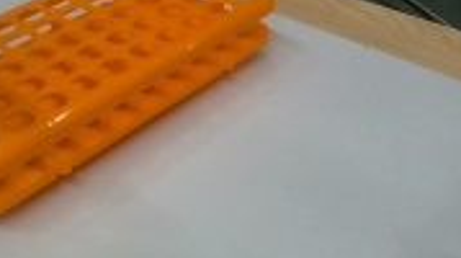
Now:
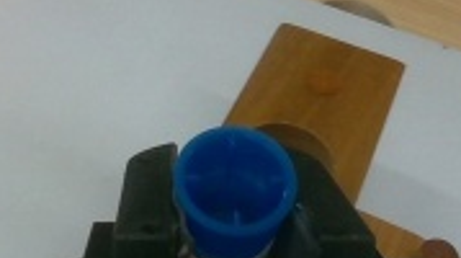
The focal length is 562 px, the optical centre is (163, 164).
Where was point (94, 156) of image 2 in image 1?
[387, 220]
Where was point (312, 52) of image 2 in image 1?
out of view
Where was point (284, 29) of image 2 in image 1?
out of view
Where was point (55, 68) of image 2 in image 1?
[344, 150]
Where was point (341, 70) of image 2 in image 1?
out of view
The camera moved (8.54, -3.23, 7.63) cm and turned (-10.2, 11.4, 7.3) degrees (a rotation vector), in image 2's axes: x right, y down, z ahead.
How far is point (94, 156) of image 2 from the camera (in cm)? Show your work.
In image 1: (387, 220)
Lens distortion: small
Without the rotation = (387, 220) rotated by (10.2, -11.4, -7.3) degrees = (265, 99)
Parallax in x = 265 − 94 = 171 px
Pixels from centre = 265 − 163 = 102 px
Depth = (focal length × move right − pixels from centre × move ahead) / parallax = (562 × 8.54 − 102 × 7.63) / 171 = (4799.48 − 778.26) / 171 = 4021.22 / 171 = 23.5 cm
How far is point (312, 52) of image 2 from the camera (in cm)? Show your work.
In image 1: out of view, so can't triangulate
Depth ≈ 14.7 cm
